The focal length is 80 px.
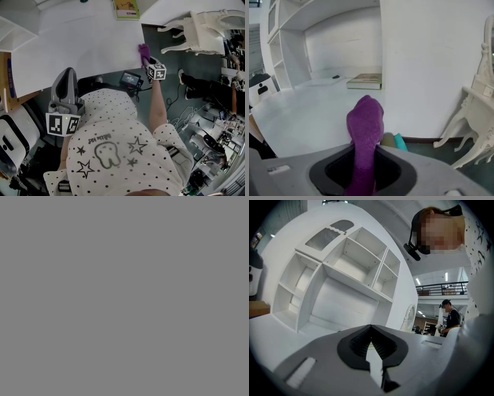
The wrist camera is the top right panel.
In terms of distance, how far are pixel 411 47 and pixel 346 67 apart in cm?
48.0

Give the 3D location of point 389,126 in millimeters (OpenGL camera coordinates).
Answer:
(190, -286, -773)

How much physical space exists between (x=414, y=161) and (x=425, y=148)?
1.099 m

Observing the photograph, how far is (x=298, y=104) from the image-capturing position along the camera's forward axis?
24.6 centimetres

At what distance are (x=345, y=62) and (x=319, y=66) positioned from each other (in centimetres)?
26.6

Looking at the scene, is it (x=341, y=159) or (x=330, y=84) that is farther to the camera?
(x=330, y=84)

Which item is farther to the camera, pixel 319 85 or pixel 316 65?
pixel 316 65

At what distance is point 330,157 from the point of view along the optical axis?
0.185ft

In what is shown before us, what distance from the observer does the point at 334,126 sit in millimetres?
160

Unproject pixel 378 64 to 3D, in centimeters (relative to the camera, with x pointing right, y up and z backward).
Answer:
(5.3, 23.7, -53.7)

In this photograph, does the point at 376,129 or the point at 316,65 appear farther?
the point at 316,65

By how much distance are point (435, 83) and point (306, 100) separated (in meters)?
0.814

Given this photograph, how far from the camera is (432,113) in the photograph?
0.626 metres

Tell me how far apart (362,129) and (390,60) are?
53.5 cm

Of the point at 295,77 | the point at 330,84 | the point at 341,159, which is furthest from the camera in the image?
the point at 295,77

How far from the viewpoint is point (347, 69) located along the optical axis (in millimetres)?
572

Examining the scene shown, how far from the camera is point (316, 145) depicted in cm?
11.4

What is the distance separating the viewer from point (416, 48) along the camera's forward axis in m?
0.449

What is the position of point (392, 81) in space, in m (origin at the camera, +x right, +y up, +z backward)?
(0.158, 0.124, -0.577)

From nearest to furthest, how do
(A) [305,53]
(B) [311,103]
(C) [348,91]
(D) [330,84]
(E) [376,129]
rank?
1. (E) [376,129]
2. (B) [311,103]
3. (C) [348,91]
4. (D) [330,84]
5. (A) [305,53]

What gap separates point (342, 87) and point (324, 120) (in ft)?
0.834

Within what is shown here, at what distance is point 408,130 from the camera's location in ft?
2.486

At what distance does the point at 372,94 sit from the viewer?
30.3 cm
